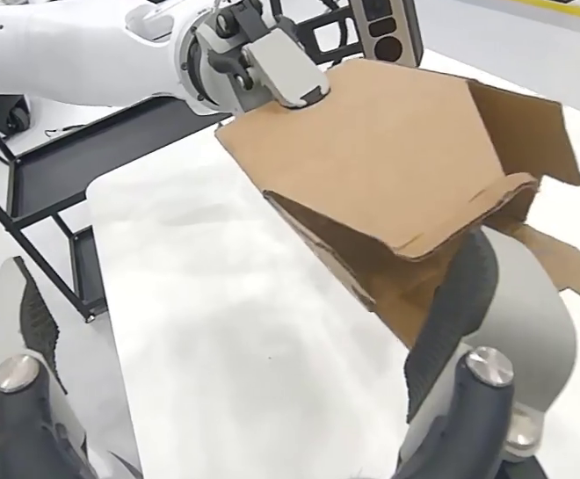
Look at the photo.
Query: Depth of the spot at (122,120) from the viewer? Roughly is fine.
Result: The depth is 107 centimeters.
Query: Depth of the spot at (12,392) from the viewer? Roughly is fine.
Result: The depth is 7 centimeters.
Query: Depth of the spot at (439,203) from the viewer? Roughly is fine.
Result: The depth is 12 centimeters.
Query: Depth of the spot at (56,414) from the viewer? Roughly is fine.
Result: The depth is 7 centimeters.
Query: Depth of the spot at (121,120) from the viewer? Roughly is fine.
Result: The depth is 107 centimeters.
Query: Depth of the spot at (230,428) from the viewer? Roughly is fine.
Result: The depth is 34 centimeters.
